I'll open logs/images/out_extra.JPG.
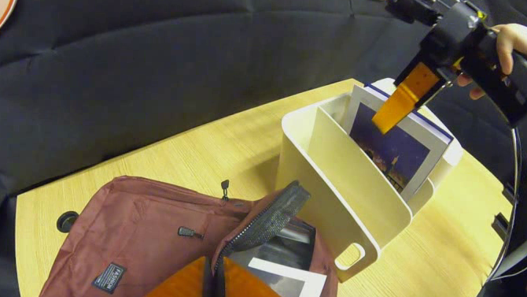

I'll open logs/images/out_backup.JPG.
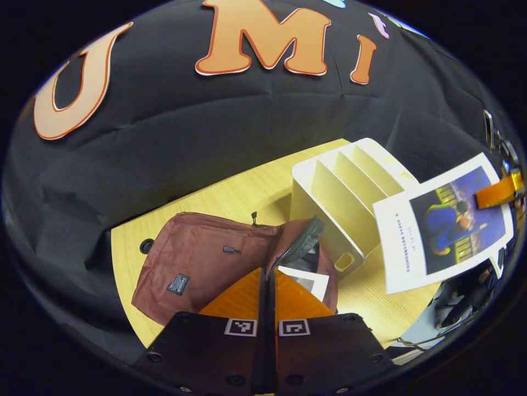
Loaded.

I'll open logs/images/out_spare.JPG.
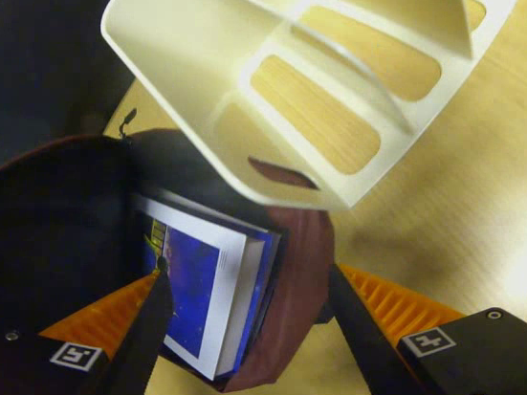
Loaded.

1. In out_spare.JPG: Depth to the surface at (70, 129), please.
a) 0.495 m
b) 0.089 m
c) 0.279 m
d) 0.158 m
a
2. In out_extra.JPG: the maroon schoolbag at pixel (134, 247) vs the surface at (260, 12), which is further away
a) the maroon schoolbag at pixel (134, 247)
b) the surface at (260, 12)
b
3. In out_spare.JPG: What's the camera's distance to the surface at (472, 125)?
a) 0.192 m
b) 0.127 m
a
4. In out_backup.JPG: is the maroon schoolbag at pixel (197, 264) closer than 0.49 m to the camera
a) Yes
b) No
a
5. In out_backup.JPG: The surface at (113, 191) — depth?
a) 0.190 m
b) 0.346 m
b
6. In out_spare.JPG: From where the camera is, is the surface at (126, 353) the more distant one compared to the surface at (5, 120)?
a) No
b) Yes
a
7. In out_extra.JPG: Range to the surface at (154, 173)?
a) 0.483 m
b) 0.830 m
a
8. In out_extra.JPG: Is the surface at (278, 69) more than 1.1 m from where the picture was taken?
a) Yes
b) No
b
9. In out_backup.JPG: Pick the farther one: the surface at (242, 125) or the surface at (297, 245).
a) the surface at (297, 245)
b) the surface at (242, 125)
b
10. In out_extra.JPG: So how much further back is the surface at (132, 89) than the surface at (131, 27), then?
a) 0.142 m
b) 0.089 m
b
